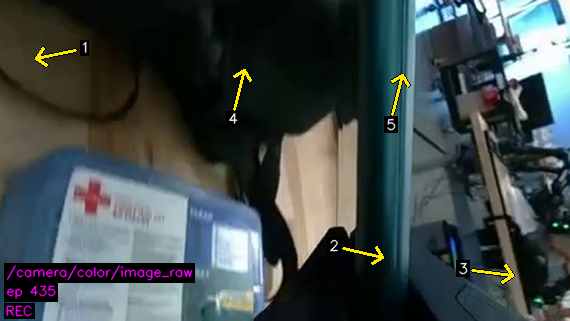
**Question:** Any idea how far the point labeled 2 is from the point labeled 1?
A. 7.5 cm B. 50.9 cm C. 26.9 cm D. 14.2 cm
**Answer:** C.

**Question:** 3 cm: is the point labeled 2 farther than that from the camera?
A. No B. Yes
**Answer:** B.

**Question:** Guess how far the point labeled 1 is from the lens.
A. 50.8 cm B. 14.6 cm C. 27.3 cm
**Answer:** C.

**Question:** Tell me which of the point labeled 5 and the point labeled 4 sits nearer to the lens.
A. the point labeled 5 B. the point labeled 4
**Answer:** A.

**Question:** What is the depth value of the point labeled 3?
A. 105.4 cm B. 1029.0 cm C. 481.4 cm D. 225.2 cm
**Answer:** D.

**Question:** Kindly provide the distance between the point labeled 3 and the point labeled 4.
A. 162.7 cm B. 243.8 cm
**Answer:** B.

